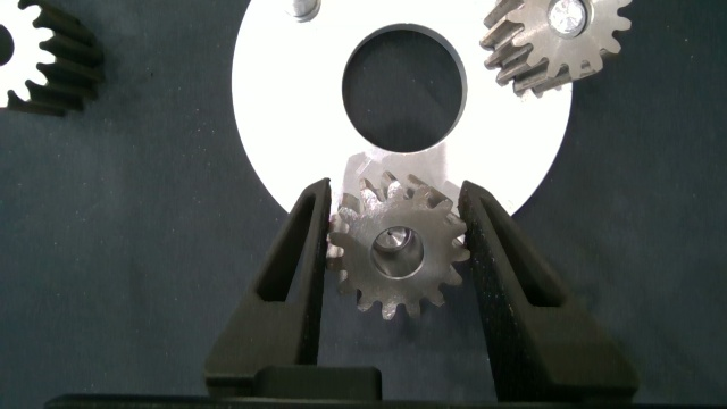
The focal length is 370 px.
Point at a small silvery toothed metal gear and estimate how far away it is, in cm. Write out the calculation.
Position in the image: (394, 249)
Endpoints: (330, 225), (452, 264)
Apparent span = √((452 − 330)² + (264 − 225)²) = 128 px
Actual span ≈ 3.7 cm
Depth = focal length × actual span / apparent span = 370 × 3.7 / 128 = 10.7 cm
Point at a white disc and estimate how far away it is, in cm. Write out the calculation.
Position in the image: (307, 147)
Endpoints: (234, 106), (569, 106)
Apparent span = 569 − 234 = 335 px
Actual span ≈ 13.8 cm
Depth = focal length × actual span / apparent span = 370 × 13.8 / 335 = 15.2 cm
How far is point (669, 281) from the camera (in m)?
0.172
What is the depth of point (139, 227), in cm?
15.8
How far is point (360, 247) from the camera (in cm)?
10.7
